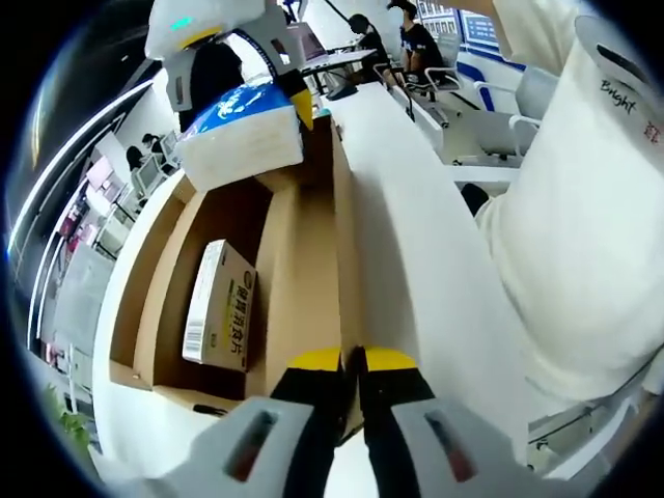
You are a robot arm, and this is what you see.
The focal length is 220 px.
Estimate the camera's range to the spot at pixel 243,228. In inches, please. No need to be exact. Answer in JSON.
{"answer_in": 10}
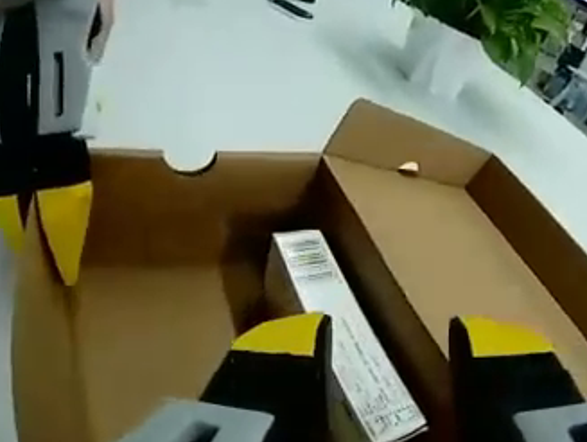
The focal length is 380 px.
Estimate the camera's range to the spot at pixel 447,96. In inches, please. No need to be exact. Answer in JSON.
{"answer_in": 25}
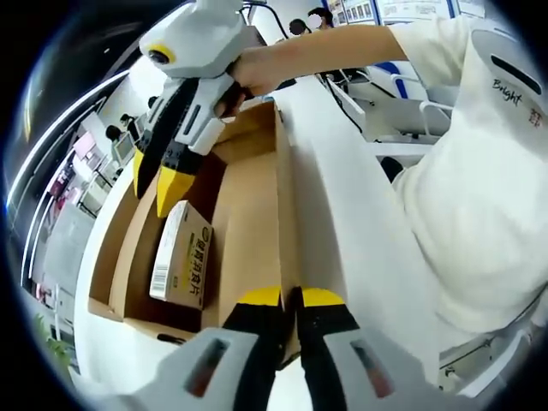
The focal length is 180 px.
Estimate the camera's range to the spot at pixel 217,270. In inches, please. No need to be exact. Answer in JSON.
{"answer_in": 8}
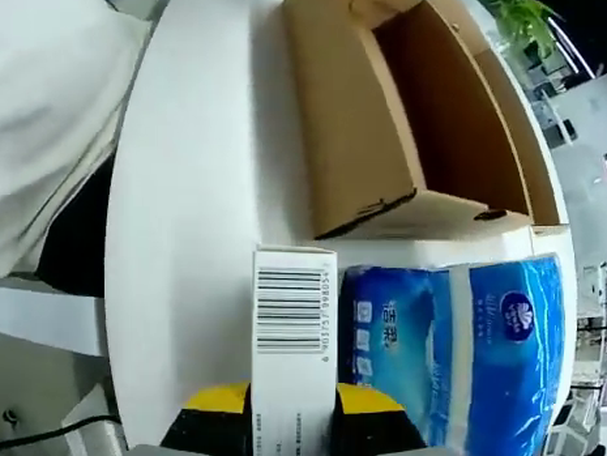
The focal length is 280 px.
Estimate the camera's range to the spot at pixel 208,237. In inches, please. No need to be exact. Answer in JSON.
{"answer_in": 6}
